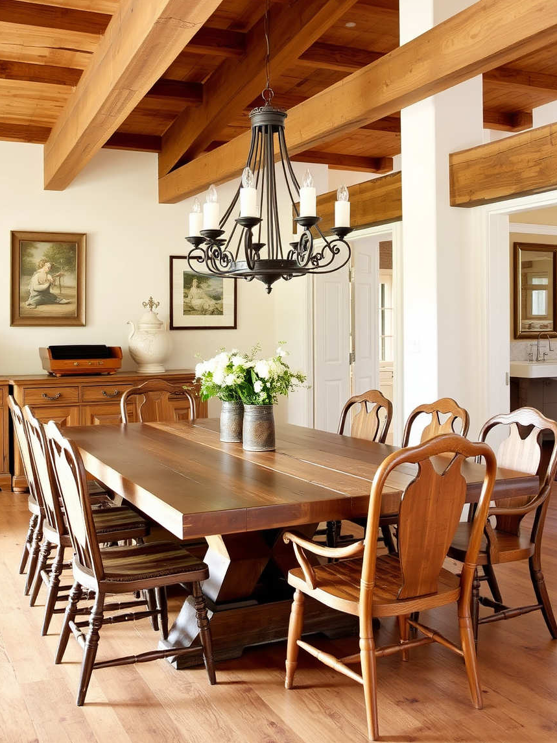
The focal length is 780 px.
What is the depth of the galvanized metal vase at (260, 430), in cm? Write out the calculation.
Edges: (258, 405), (258, 451)
Physical size ≈ 20.4 cm
Size in pixels = 451 - 405 = 46 px
Distance from the camera = focal length · physical size / size in pixels = 780 · 20.4 / 46 = 345.9 cm
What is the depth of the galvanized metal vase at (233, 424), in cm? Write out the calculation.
Edges: (232, 401), (230, 442)
Physical size ≈ 19.8 cm
Size in pixels = √((232 - 230)² + (442 - 401)²) = 41 px
Distance from the camera = focal length · physical size / size in pixels = 780 · 19.8 / 41 = 376.7 cm
